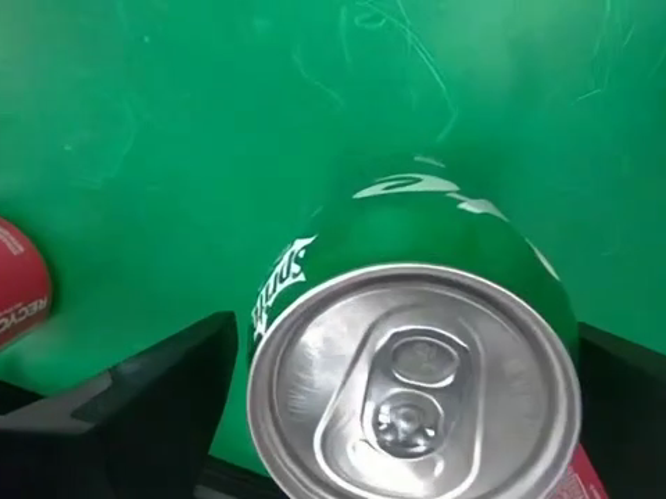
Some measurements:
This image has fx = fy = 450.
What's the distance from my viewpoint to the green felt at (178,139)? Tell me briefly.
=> The depth is 18.7 centimetres.
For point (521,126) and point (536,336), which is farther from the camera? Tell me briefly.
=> Point (521,126) is deeper.
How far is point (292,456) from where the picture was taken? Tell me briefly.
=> Looks like 7.7 centimetres.
